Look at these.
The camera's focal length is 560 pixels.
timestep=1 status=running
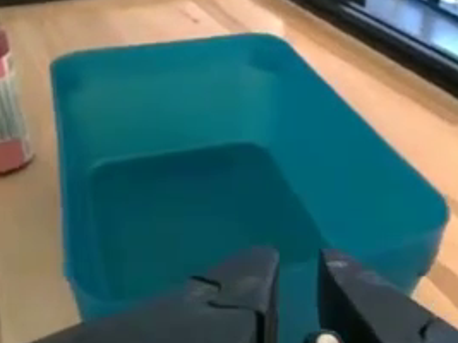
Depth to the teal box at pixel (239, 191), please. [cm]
31.0

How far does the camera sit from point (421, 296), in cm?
24.5

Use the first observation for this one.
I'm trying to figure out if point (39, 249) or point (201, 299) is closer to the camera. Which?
point (201, 299)

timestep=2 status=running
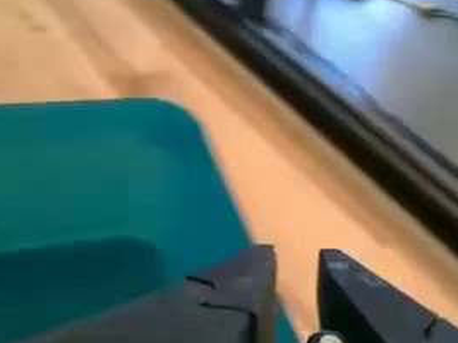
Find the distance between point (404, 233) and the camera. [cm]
27.8

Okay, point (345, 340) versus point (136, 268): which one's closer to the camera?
point (345, 340)

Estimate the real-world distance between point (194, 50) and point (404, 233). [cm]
19.9

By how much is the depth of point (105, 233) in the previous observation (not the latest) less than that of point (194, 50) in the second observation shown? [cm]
11.6

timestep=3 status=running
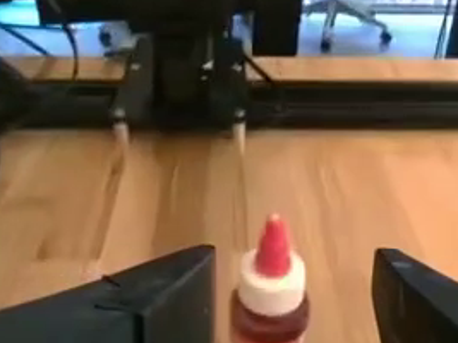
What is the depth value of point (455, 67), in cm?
63.2

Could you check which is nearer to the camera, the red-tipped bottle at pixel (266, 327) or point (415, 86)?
red-tipped bottle at pixel (266, 327)

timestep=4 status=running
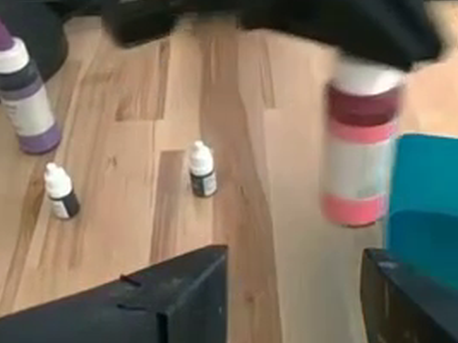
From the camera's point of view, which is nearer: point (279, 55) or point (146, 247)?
point (146, 247)

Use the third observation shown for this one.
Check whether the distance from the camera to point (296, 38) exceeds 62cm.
Yes

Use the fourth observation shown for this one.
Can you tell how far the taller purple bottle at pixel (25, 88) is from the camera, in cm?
42.9

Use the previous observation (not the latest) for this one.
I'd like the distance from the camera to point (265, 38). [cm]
78.5

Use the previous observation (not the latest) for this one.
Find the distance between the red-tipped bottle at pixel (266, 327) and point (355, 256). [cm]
16.7

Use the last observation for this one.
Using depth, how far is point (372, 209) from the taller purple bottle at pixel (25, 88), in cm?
28.3

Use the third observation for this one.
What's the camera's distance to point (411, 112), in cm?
53.2

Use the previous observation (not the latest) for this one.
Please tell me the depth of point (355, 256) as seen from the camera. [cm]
37.4

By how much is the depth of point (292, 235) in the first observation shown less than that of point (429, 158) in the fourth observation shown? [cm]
10.0

